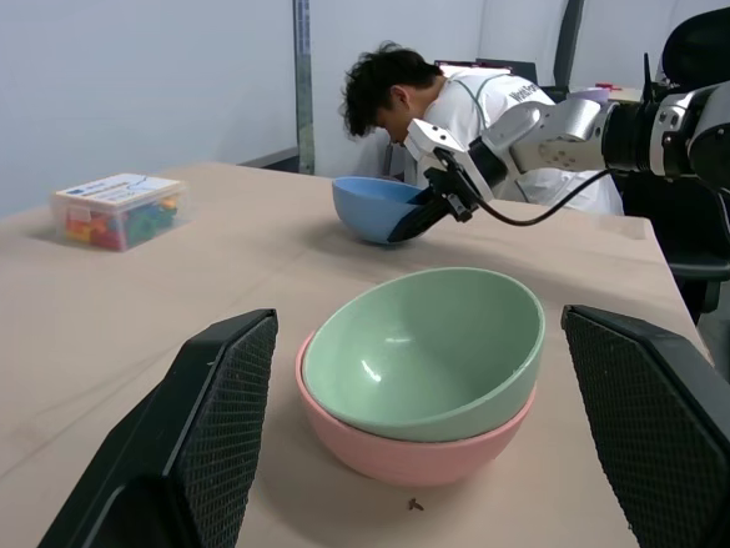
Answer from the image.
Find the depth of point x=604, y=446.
The camera is 3.3in from point x=604, y=446.
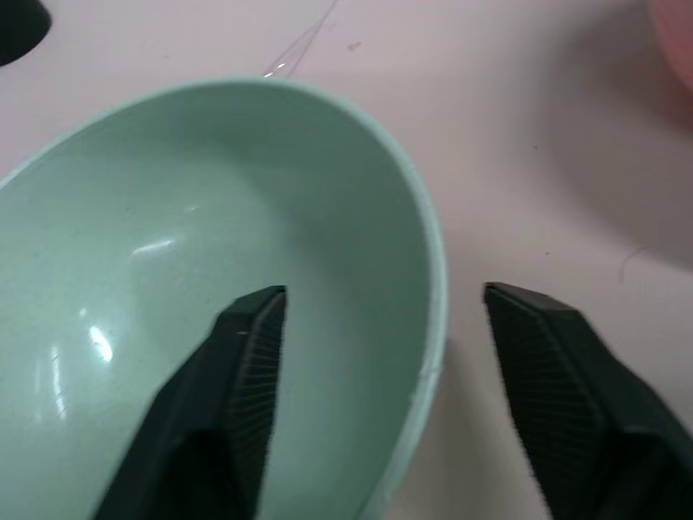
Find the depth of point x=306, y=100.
The camera is 4.2in from point x=306, y=100.
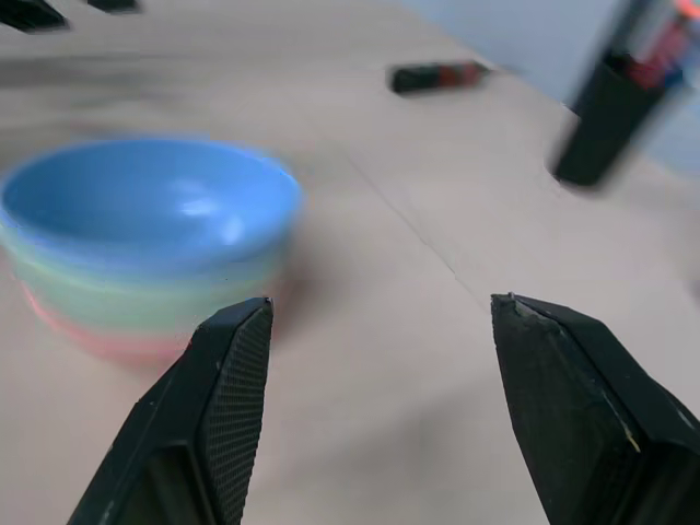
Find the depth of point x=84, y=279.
The camera is 6.8in from point x=84, y=279.
